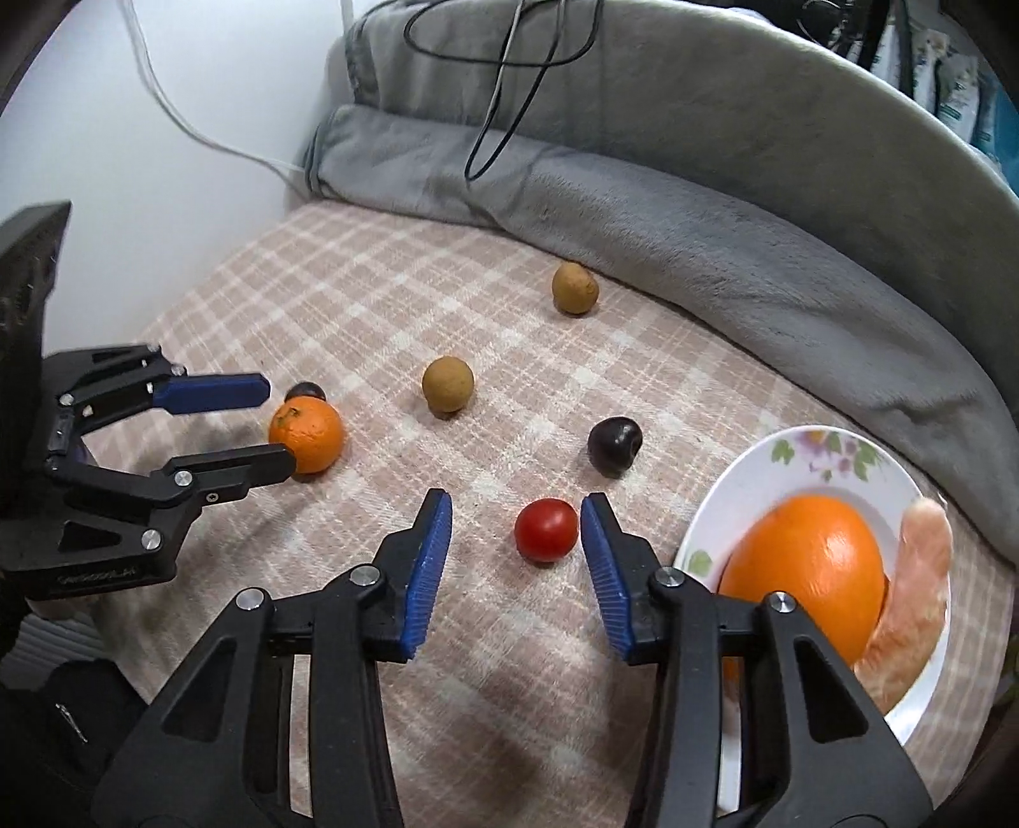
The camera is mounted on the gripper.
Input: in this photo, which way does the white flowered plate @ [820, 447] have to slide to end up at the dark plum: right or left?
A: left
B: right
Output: A: left
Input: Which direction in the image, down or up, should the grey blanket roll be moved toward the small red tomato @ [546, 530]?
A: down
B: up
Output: A: down
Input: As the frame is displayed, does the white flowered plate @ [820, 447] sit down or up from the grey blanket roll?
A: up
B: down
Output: B: down
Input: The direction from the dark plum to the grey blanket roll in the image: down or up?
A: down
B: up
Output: B: up
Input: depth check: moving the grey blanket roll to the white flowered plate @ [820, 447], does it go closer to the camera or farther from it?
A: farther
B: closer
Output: B: closer
